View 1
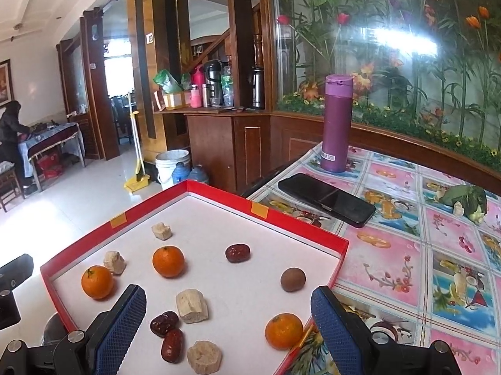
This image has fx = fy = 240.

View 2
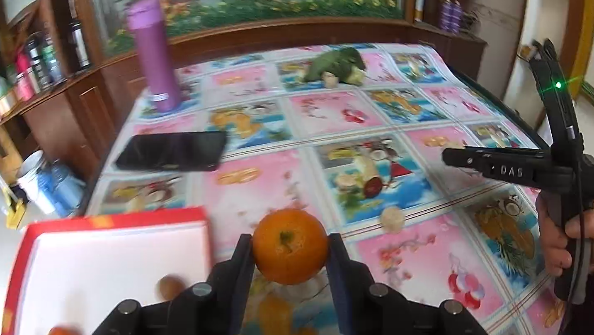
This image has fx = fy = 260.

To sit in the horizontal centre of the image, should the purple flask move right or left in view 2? right
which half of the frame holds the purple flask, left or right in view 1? right
